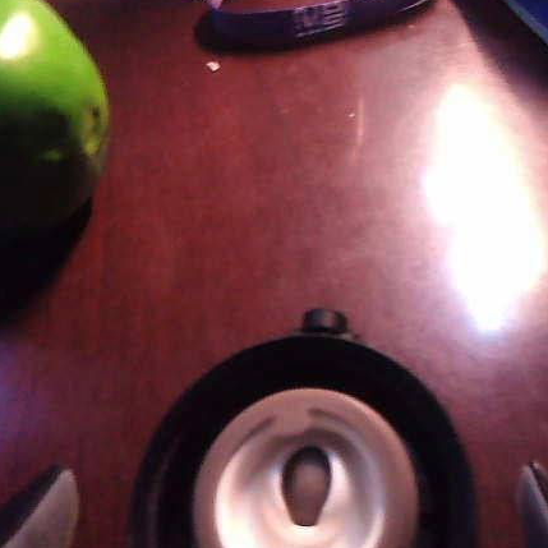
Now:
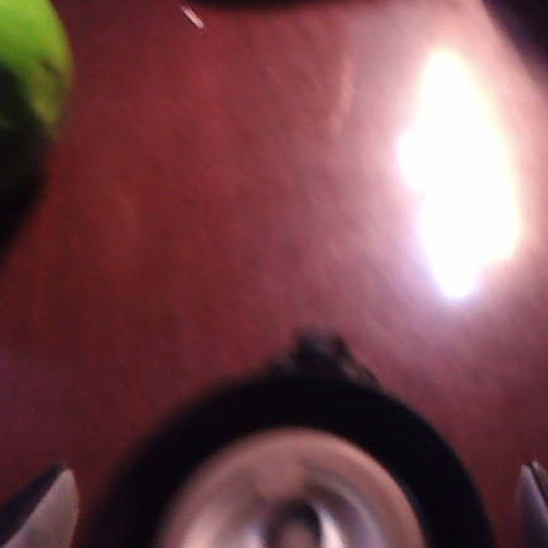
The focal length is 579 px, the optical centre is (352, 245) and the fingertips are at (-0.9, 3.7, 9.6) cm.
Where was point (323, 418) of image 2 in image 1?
[332, 379]
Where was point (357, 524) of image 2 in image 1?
[360, 463]
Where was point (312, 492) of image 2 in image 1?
[322, 435]
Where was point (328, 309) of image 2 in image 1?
[337, 305]
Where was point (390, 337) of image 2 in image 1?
[392, 327]
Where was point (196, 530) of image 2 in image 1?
[228, 473]
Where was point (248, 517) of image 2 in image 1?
[270, 458]
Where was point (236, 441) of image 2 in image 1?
[259, 400]
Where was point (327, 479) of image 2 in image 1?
[335, 424]
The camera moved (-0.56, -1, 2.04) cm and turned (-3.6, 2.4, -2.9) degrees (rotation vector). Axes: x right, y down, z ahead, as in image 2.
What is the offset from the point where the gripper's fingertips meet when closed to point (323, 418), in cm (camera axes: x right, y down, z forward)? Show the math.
Same point in image 1: (332, 379)
Lens distortion: small
Corrected for the turn = (332, 379) rotated by (3.6, -2.4, 2.9) degrees = (302, 340)
Parallax in y = 340 − 418 = -78 px
Pixels from centre = 340 − 245 = 95 px
Depth = (focal length × move down − pixels from centre × move ahead) / parallax = (579 × (-1) − 95 × 2.04) / (-78) = (-579 − 193.8) / (-78) = -772.8 / (-78) = 9.9 cm
Right of the camera = (x − centre x) × depth / focal length = (323 − 352) × 9.9 / 579 = -0.5 cm
Down from the camera = (y − centre y) × depth / focal length = (418 − 245) × 9.9 / 579 = 3.0 cm
Offset = (right, down, depth) − fingertips = (-0.5, 3.0, 9.9) − (-0.9, 3.7, 9.6) = (0.4, -0.7, 0.3) cm
Between the fingers? maybe
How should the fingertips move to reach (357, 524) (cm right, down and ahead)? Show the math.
Same point in image 1: (360, 463)
Lens distortion: small
Corrected for the turn = (360, 463) rotated by (3.6, -2.4, 2.9) degrees = (326, 422)
Parallax in y = 422 − 524 = -102 px
Pixels from centre = 422 − 245 = 177 px
Depth = (focal length × move down − pixels from centre × move ahead) / parallax = (579 × (-1) − 177 × 2.04) / (-102) = (-579 − 361.08) / (-102) = -940.08 / (-102) = 9.2 cm
Right of the camera = (x − centre x) × depth / focal length = (357 − 352) × 9.2 / 579 = 0.1 cm
Down from the camera = (y − centre y) × depth / focal length = (524 − 245) × 9.2 / 579 = 4.4 cm
Offset = (right, down, depth) − fingertips = (0.1, 4.4, 9.2) − (-0.9, 3.7, 9.6) = (1.0, 0.7, -0.4) cm
Between the fingers? yes
